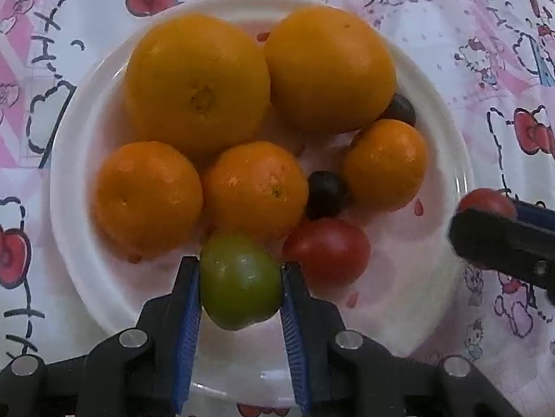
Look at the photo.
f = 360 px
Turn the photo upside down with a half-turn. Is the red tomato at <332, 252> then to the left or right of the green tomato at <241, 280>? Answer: left
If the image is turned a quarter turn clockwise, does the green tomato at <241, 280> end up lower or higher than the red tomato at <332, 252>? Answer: higher
